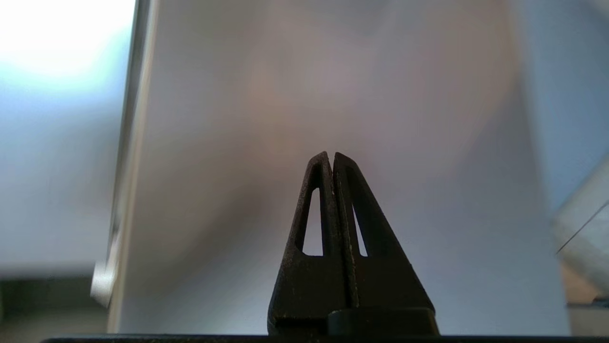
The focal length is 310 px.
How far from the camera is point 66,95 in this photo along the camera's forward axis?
317 mm

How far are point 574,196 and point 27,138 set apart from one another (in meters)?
1.24

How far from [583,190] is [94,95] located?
119.6cm

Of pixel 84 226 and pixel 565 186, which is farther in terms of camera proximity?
pixel 565 186

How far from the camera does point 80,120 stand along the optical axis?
333mm

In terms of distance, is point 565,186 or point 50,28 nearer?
point 50,28

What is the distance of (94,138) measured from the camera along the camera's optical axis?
1.137 ft

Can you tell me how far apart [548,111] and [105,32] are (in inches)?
31.21

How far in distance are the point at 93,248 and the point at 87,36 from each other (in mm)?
277

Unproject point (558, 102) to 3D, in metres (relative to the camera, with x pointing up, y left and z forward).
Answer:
(0.142, -0.533, 0.644)

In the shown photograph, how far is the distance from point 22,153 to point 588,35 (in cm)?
90.9

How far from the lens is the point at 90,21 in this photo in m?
0.29

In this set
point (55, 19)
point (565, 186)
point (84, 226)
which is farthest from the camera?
point (565, 186)

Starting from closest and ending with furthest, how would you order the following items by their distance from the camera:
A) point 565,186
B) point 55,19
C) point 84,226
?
point 55,19
point 84,226
point 565,186

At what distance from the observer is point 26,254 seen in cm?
38.3

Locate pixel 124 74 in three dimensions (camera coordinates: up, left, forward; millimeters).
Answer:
(102, 195, 329)

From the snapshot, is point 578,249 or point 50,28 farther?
point 578,249

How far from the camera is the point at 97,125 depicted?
1.118 ft

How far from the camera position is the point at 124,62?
0.32 metres

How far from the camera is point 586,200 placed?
89.0cm

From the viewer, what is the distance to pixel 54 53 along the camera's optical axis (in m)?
0.30

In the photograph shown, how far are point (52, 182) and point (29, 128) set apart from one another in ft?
0.22

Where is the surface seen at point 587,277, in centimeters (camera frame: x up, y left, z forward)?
(-30.9, -80.9, 87.6)
